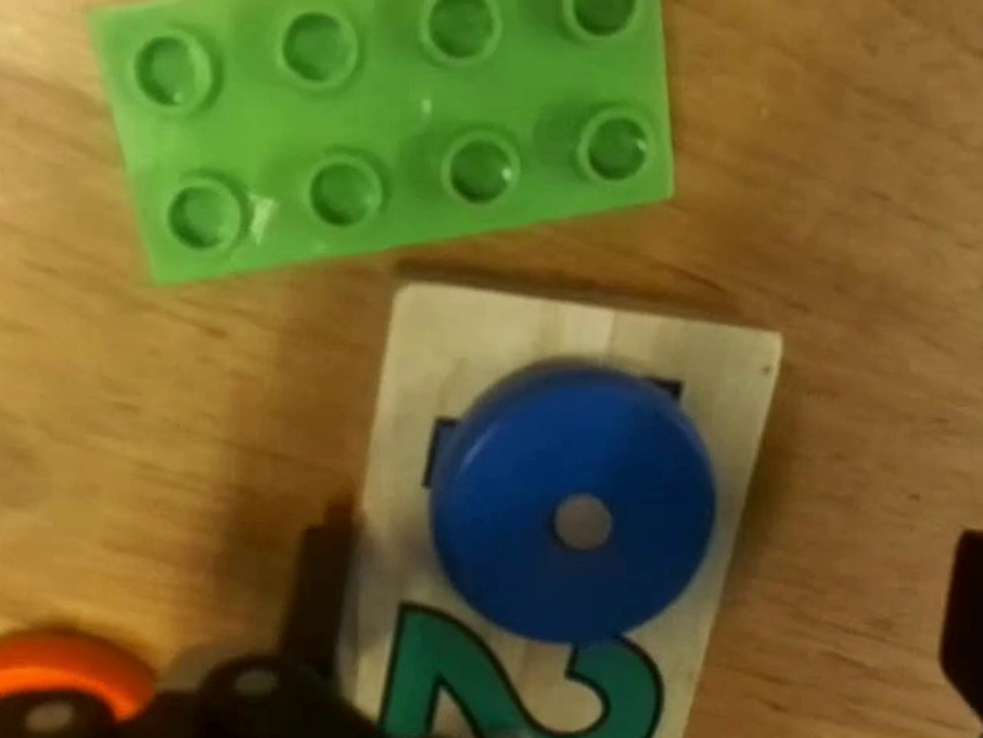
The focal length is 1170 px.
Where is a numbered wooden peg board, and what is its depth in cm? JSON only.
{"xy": [445, 675], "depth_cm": 16.8}
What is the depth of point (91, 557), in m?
0.17
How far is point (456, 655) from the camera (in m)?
0.17
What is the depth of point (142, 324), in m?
0.16
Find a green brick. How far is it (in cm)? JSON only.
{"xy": [410, 101], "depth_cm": 13.5}
